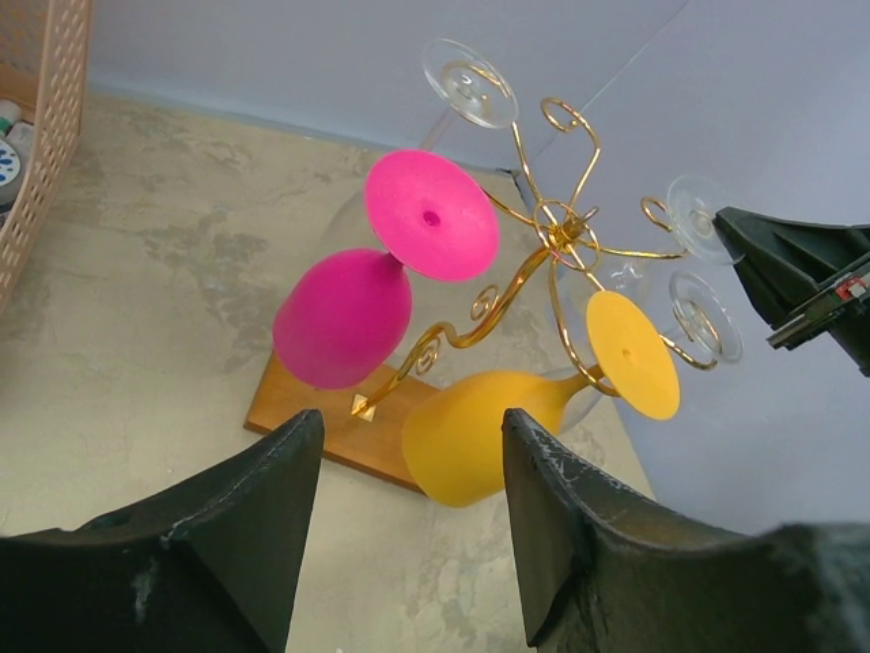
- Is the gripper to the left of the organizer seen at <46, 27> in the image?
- nope
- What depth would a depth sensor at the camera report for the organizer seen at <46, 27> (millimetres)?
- 341 mm
